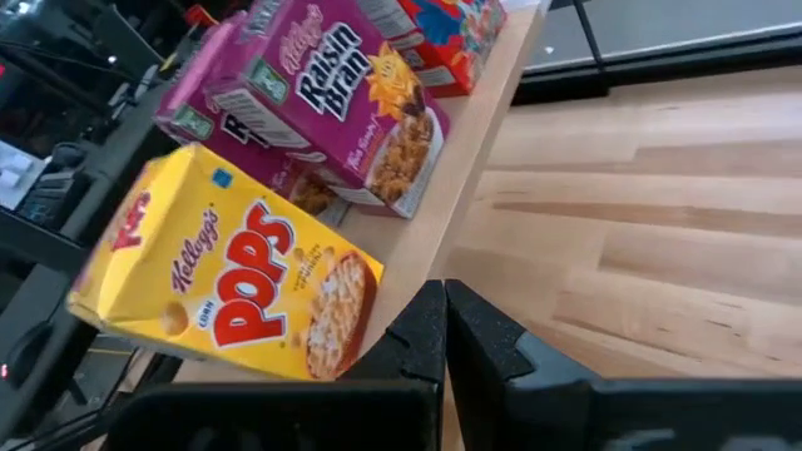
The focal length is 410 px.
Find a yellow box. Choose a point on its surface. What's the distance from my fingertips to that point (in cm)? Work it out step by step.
Where the fingertips would meet: pixel (448, 294), depth ≈ 10.9 cm
Yellow box: pixel (221, 277), depth ≈ 16.1 cm
Forward = object depth - fingertip depth = 16.1 - 10.9 = 5.2 cm
Right of the fingertips ≈ -8.5 cm
Down from the fingertips ≈ 0.2 cm
Total distance = sqrt(forward^2 + right^2 + down^2) = sqrt(5.2^2 + (-8.5)^2 + 0.2^2) = 10.0 cm
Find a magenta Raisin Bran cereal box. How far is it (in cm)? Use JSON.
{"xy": [191, 118], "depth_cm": 20.6}
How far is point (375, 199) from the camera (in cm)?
23.0
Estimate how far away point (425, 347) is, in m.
0.07
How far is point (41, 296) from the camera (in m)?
0.95
